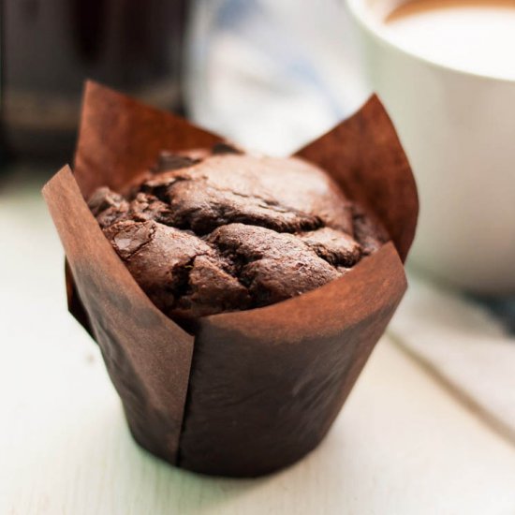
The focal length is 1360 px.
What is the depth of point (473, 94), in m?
0.380
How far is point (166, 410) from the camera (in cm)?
33.9
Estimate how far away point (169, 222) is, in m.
0.338
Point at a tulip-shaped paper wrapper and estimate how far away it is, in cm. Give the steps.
Position in the image: (243, 352)
Endpoints: (89, 82), (319, 439)
Size in pixels = √((319 − 89)² + (439 − 82)²) = 425 px
True size ≈ 10.5 cm
Depth = focal length × true size ÷ size in pixels = 1360 × 10.5 ÷ 425 = 33.6 cm
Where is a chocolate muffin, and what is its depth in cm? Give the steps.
Position in the image: (232, 229)
Endpoints: (103, 229), (387, 235)
Size in pixels = √((387 − 103)² + (235 − 229)²) = 284 px
True size ≈ 7.0 cm
Depth = focal length × true size ÷ size in pixels = 1360 × 7.0 ÷ 284 = 33.5 cm
